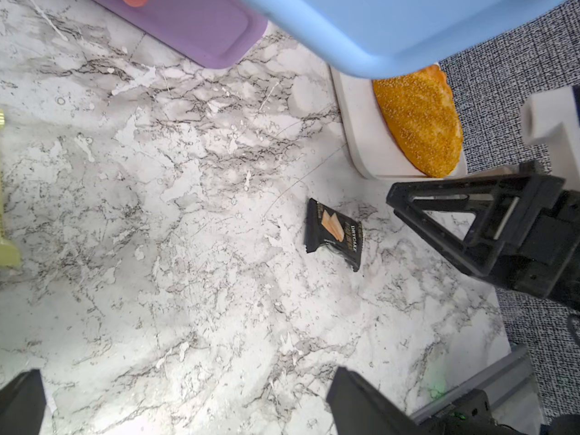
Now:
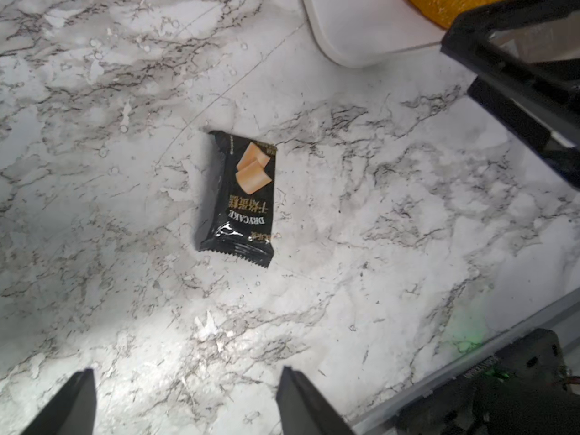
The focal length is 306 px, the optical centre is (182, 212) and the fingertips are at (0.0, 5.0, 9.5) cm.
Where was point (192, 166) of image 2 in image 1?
[283, 223]
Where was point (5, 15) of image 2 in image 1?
[186, 97]
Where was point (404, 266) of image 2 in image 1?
[399, 325]
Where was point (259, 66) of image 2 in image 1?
[320, 166]
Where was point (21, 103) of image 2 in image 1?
[190, 156]
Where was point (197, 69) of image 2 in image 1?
[288, 159]
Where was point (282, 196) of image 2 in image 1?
[332, 257]
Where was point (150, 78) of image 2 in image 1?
[262, 158]
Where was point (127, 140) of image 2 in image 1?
[247, 196]
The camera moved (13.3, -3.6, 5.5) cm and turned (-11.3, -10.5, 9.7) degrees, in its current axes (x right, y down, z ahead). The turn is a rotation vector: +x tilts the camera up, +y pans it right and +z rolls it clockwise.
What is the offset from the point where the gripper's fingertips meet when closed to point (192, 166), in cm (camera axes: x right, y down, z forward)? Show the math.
Match in image 1: (283, 223)
Lens distortion: small
Corrected for the turn = (283, 223) rotated by (11.3, 10.5, -9.7) degrees = (348, 136)
Disparity in x = 348 - 192 = 156 px
Pixels from centre = 348 - 182 = 166 px
Depth = (focal length × move right - pixels from centre × move ahead) / disparity = (306 × 13.3 - 166 × 5.5) / 156 = (4069.8 - 913) / 156 = 3156.8 / 156 = 20.2 cm
Right of the camera ≈ 0.7 cm
Down from the camera ≈ -2.9 cm
Offset = (right, down, depth) - fingertips = (0.7, -2.9, 20.2) - (0.0, 5.0, 9.5) = (0.7, -7.9, 10.7) cm
If I closed now, would that point be between the fingertips? no
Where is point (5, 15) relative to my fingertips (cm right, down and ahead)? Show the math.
Match in image 1: (186, 97)
Lens distortion: small
Corrected for the turn = (186, 97) rotated by (11.3, 10.5, -9.7) degrees = (219, 15)
Disparity in x = 219 - 5 = 214 px
Pixels from centre = 219 - 182 = 37 px
Depth = (focal length × move right - pixels from centre × move ahead) / disparity = (306 × 13.3 - 37 × 5.5) / 214 = (4069.8 - 203.5) / 214 = 3866.3 / 214 = 18.1 cm
Right of the camera ≈ -10.5 cm
Down from the camera ≈ -10.9 cm
Offset = (right, down, depth) - fingertips = (-10.5, -10.9, 18.1) - (0.0, 5.0, 9.5) = (-10.5, -15.9, 8.6) cm
If I closed now, would that point be between the fingertips? no
